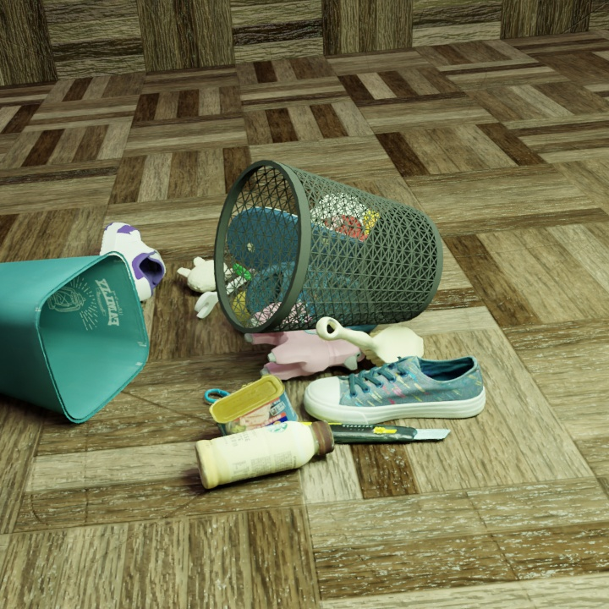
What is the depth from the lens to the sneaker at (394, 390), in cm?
100.5
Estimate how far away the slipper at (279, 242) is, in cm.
125.5
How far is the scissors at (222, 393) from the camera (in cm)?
105.5
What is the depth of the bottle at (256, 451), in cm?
92.5
